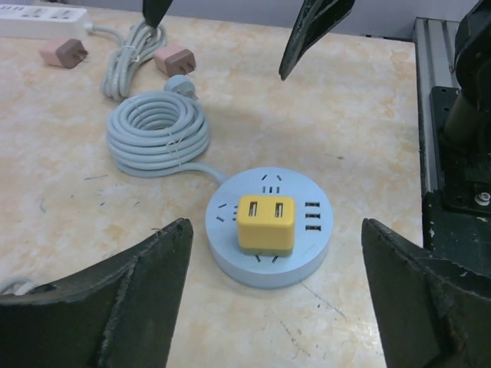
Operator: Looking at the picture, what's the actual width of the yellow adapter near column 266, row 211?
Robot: 3.9 centimetres
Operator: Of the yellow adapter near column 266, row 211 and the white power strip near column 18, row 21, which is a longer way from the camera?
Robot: the white power strip
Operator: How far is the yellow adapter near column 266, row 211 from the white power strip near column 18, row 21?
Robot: 57.2 centimetres
